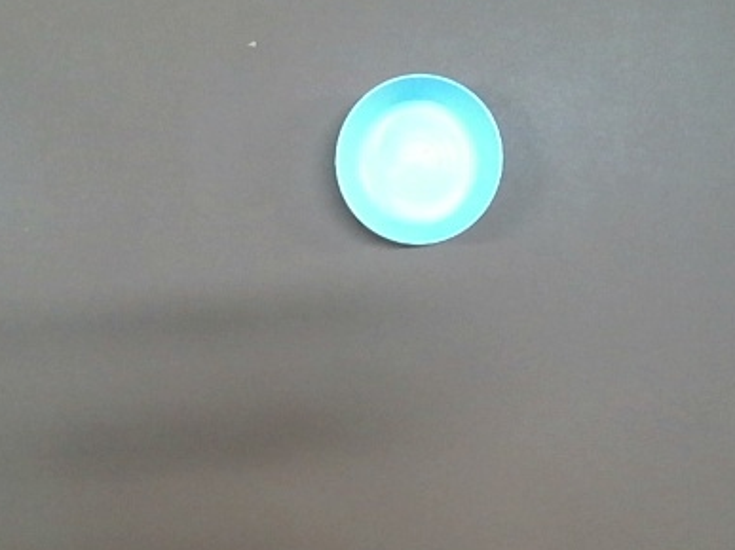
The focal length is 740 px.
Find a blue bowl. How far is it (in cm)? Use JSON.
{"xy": [420, 145], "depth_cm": 56.3}
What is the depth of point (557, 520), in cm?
61.7
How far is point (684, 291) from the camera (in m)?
0.58
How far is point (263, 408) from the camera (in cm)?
61.1
